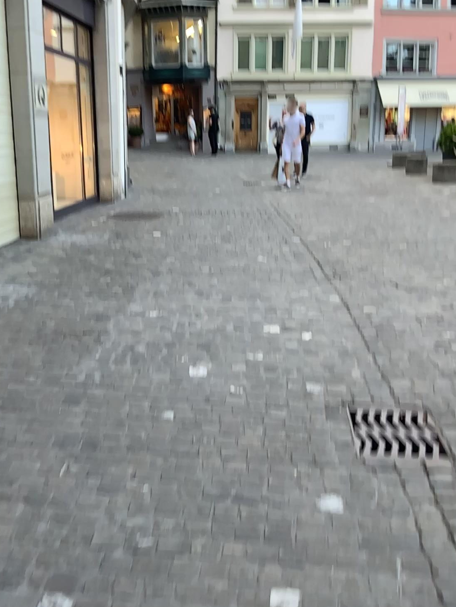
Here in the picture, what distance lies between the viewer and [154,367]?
3.65 meters

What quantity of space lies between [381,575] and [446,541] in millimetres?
309

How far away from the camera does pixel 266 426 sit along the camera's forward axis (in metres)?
3.02

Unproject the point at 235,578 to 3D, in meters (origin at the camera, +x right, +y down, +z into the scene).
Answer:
(0.02, 0.80, 1.97)

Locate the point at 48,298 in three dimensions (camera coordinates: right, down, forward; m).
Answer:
(-1.31, -0.03, 4.81)

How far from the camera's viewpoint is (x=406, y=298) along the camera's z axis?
5019 mm

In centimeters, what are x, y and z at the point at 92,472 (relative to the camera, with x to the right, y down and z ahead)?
(-52, 64, 254)

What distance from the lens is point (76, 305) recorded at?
4698mm

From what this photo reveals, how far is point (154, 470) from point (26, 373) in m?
1.21

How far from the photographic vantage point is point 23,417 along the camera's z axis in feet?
9.77

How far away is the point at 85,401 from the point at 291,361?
4.06 feet

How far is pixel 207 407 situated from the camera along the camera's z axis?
3.18 metres

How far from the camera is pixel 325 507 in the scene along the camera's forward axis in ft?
7.82

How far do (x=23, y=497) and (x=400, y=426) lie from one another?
165 cm

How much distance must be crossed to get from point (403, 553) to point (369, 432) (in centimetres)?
88

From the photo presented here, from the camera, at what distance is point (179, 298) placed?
4900mm

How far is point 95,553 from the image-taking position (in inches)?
81.5

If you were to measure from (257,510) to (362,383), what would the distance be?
4.57 ft
